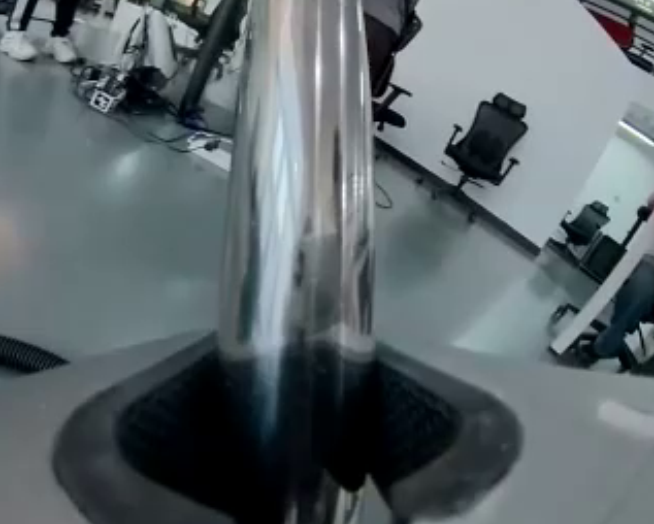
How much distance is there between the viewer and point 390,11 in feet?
3.948

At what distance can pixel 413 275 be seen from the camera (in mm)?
1128

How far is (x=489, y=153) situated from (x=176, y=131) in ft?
8.947

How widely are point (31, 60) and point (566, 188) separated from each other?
4.160 metres

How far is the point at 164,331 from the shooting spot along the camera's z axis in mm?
475

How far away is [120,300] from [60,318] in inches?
4.06

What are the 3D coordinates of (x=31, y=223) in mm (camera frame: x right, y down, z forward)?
(-542, -37, 431)

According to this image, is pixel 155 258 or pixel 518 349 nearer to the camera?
pixel 155 258

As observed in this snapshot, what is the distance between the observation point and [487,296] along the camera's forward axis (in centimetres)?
134.8

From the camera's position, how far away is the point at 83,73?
866 mm

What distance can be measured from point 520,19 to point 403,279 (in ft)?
10.812

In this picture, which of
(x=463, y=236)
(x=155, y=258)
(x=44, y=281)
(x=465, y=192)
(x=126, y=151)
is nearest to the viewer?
(x=44, y=281)

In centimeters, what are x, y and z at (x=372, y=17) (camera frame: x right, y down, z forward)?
(26.1, -115.5, 120.7)

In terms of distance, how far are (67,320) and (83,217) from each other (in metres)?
0.255

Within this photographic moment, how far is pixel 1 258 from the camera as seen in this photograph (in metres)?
0.354

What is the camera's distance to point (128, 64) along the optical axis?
37.45 inches

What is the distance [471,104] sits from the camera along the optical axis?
2.888m

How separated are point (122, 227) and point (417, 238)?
49.52 inches

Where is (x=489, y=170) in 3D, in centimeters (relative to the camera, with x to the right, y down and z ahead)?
(145.6, -74.0, 256.1)

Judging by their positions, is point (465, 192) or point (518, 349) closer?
point (518, 349)

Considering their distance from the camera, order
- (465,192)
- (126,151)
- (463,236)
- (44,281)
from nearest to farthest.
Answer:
1. (44,281)
2. (126,151)
3. (463,236)
4. (465,192)

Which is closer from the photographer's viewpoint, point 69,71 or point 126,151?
point 126,151

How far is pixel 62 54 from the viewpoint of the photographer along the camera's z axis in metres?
0.935
